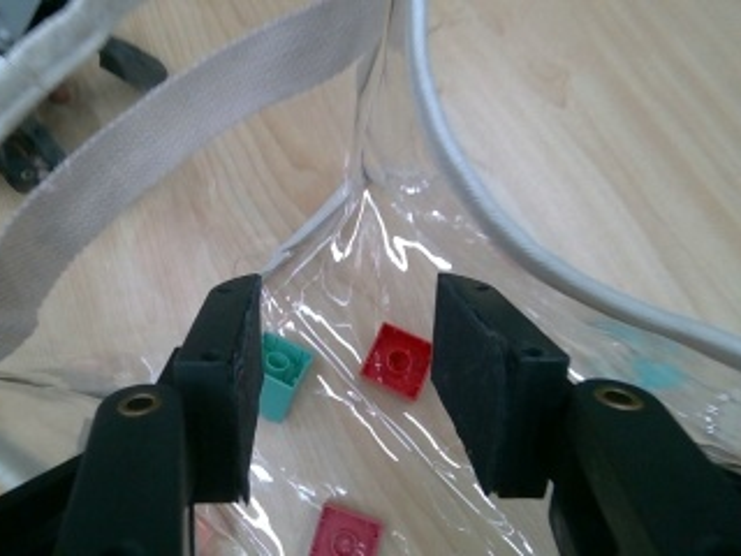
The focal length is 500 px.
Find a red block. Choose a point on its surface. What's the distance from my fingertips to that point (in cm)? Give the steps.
Where the fingertips would meet: at (346, 316), depth ~ 11.2 cm
Red block: at (399, 360), depth ~ 26.2 cm
Forward = object depth - fingertip depth = 26.2 - 11.2 = 15.0 cm
Right of the fingertips ~ 4.0 cm
Down from the fingertips ~ 3.4 cm
Distance = sqrt(forward**2 + right**2 + down**2) = sqrt(15.0**2 + 4.0**2 + 3.4**2) = 15.9 cm
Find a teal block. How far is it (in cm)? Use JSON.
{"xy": [281, 376], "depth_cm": 26.8}
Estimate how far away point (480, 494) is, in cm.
25.7
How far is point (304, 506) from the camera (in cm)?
26.6
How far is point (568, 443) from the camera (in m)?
0.07
